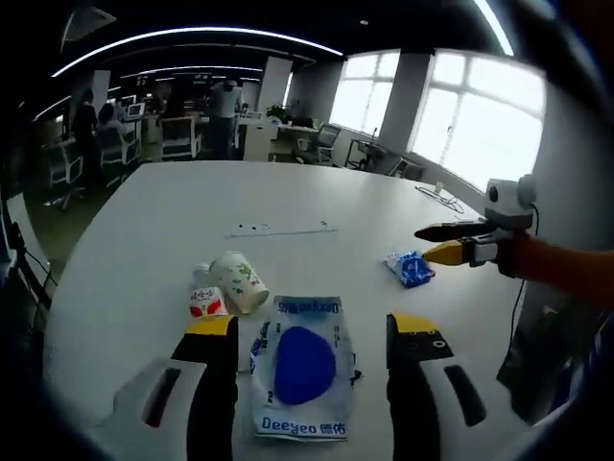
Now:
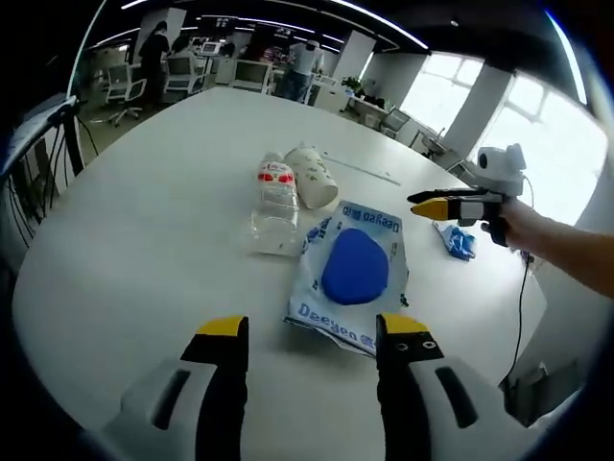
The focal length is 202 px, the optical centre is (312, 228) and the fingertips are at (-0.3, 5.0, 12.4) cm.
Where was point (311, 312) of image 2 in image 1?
[273, 422]
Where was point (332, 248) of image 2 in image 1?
[277, 355]
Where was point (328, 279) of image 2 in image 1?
[279, 388]
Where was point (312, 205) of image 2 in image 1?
[248, 309]
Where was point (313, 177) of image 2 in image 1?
[239, 289]
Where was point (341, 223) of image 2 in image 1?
[279, 324]
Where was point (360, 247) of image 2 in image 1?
[302, 344]
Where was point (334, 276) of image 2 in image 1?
[285, 383]
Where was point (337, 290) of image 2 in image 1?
[290, 395]
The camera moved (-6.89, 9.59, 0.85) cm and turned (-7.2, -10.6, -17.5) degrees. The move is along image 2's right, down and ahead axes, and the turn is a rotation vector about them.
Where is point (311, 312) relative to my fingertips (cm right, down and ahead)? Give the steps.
In image 1: (273, 422)
Lens distortion: too large to triangulate
Depth by eye ~ 15.8 cm
Right of the camera ~ 0.0 cm
Down from the camera ~ 7.0 cm
Offset = (right, down, depth) - fingertips = (0.0, 7.0, 15.8) - (-0.3, 5.0, 12.4) = (0.3, 2.0, 3.4) cm
Between the fingers? no
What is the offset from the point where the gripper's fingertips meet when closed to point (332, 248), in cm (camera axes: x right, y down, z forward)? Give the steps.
In image 1: (277, 355)
Lens distortion: too large to triangulate
Depth by eye ~ 23.5 cm
Right of the camera = (x - centre x) * depth / focal length = (332 - 312) * 23.5 / 202 = 2.3 cm
Down from the camera = (y - centre y) * depth / focal length = (248 - 228) * 23.5 / 202 = 2.3 cm
Offset = (right, down, depth) - fingertips = (2.3, 2.3, 23.5) - (-0.3, 5.0, 12.4) = (2.6, -2.7, 11.1) cm
Between the fingers? no
